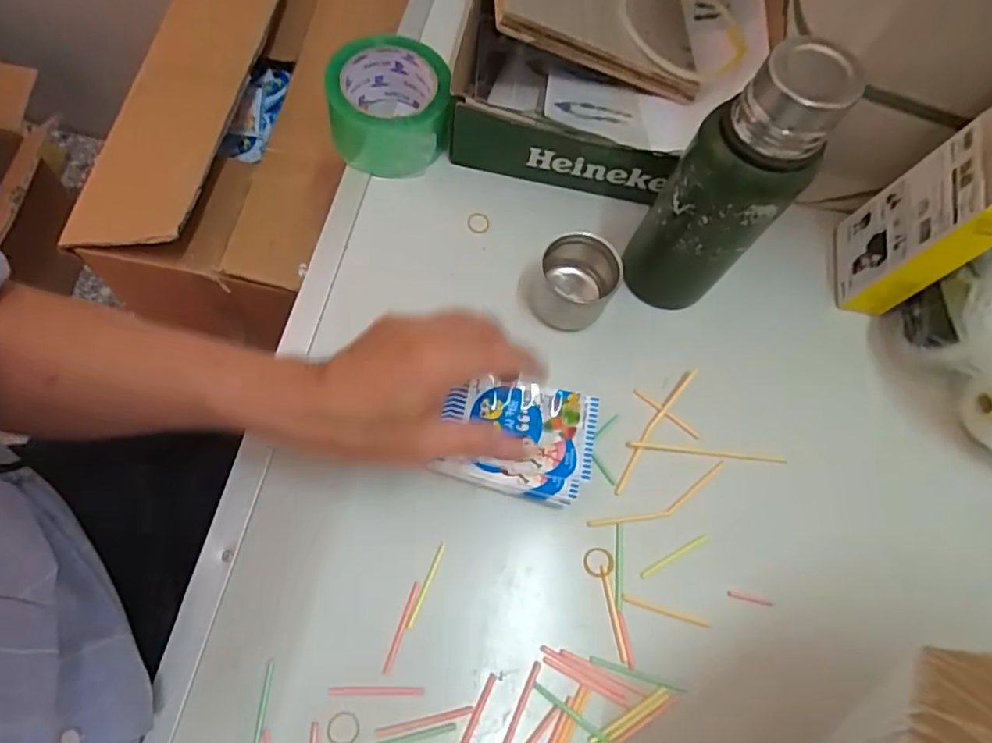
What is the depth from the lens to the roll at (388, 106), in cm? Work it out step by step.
Edge pixels: (388, 34), (388, 179)
Actual span across the view ≈ 12.5 cm
Span in pixels = 179 - 34 = 145 px
Focal length ≈ 580 px
Distance = focal length × actual span / span in pixels = 580 × 12.5 / 145 = 50.0 cm
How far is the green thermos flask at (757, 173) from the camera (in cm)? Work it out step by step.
Edge pixels: (851, 55), (626, 287)
Actual span across the view ≈ 22.1 cm
Span in pixels = √((851 - 626)² + (287 - 55)²) = 323 px
Distance = focal length × actual span / span in pixels = 580 × 22.1 / 323 = 39.7 cm
